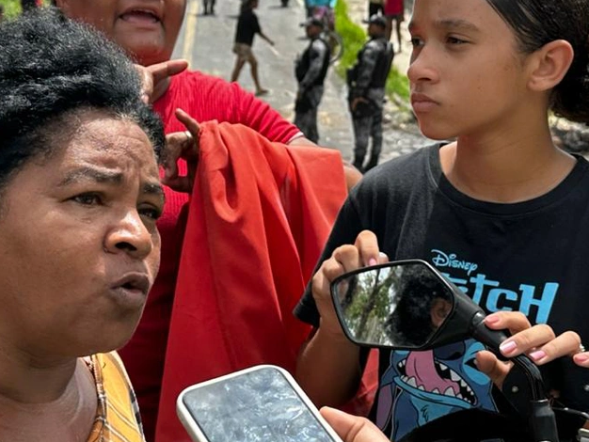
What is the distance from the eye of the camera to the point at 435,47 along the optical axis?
6.85 feet

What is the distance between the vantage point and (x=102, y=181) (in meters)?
1.52

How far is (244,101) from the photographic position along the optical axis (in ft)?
9.14

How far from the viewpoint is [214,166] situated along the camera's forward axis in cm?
235

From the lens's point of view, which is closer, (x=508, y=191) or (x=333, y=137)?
(x=508, y=191)

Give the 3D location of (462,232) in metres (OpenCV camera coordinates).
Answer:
(0.33, 0.02, 2.07)

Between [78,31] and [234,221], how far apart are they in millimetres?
730

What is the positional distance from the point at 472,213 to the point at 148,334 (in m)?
0.83

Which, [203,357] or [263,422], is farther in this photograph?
[203,357]

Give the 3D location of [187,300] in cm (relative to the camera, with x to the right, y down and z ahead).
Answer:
(-24, 18, 230)

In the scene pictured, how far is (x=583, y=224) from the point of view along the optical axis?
6.62ft

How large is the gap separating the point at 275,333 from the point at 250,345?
0.23ft

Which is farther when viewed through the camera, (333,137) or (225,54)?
(225,54)

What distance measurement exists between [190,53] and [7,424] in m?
23.4

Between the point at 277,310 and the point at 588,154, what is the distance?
15006 mm

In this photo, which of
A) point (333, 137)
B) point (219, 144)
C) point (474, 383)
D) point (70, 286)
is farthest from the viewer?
point (333, 137)

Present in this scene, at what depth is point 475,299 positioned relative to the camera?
203 centimetres

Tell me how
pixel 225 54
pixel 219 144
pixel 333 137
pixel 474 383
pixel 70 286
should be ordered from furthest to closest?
pixel 225 54 > pixel 333 137 > pixel 219 144 > pixel 474 383 > pixel 70 286

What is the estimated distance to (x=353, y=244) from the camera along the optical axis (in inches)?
84.5

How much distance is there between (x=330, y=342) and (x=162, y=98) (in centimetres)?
84

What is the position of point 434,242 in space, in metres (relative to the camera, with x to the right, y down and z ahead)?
(0.28, 0.04, 2.09)

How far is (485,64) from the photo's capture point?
81.0 inches

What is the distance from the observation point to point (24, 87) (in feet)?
4.97
